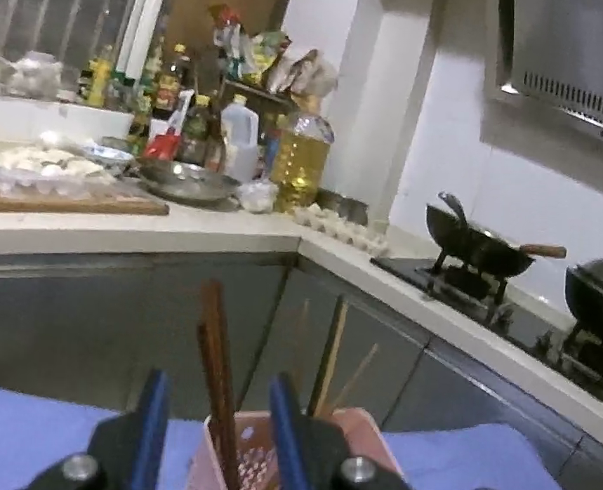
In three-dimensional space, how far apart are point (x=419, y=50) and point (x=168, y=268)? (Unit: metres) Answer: 1.070 metres
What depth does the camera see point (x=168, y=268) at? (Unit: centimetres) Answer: 75.3 centimetres
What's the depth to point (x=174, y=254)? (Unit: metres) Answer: 0.757 metres
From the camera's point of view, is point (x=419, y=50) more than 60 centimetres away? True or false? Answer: true
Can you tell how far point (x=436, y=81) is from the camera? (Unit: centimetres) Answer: 135.3 centimetres
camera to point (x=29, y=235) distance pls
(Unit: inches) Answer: 20.9 inches
